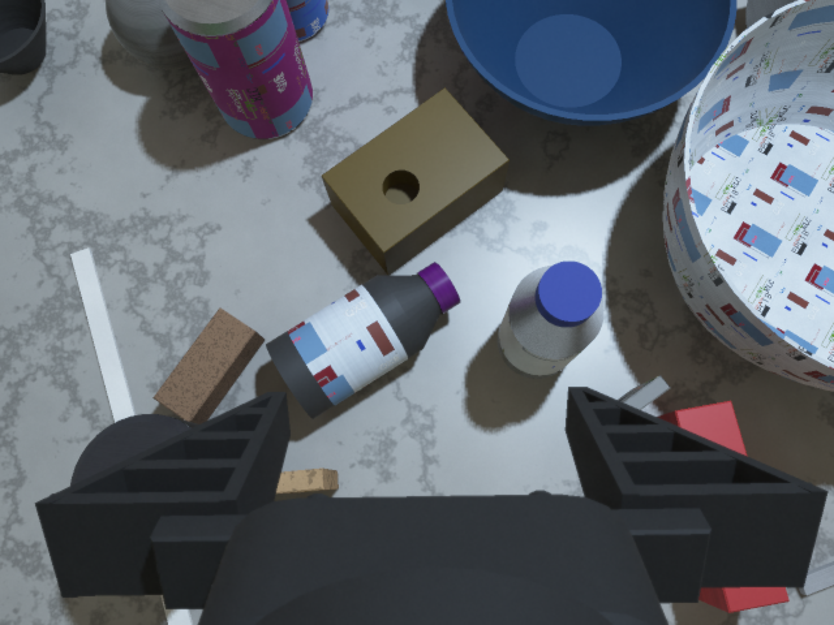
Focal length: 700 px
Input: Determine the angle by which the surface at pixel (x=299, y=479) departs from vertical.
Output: 90 deg.
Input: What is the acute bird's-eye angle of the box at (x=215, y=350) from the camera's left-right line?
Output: 57 deg.
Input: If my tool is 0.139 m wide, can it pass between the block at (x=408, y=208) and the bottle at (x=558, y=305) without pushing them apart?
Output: No.
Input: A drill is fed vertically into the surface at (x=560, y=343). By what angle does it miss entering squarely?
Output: 64 deg.
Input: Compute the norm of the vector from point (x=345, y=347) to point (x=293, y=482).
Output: 0.079 m.
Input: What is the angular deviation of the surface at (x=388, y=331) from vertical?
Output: 64 deg.
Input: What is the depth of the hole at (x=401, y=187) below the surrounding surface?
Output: 0.019 m.
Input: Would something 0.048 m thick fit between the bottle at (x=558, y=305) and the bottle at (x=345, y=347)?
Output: No.
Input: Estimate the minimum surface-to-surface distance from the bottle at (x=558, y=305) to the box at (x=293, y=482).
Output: 0.124 m.
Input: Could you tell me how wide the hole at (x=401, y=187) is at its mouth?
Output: 0.023 m.
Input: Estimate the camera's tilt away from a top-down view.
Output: 14 deg.
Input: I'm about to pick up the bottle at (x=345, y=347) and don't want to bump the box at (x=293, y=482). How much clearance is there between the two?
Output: 0.030 m.
